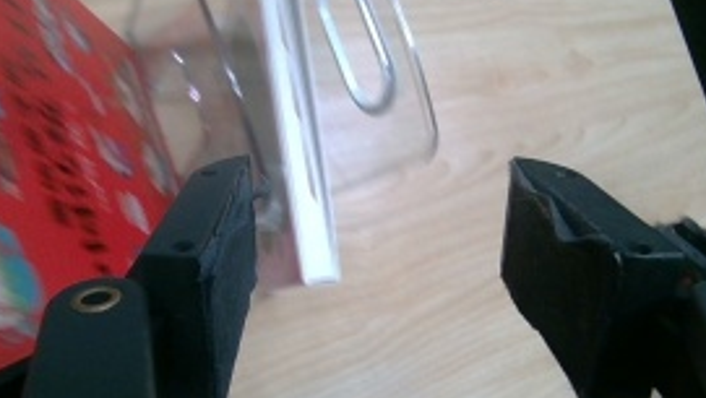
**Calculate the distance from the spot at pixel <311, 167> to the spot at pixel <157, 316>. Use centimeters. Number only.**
16

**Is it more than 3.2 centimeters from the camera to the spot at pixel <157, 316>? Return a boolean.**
True

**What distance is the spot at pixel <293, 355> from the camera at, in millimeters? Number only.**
358

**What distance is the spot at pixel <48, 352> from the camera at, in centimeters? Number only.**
6

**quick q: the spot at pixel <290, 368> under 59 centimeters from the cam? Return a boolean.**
True

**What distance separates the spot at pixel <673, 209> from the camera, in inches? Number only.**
23

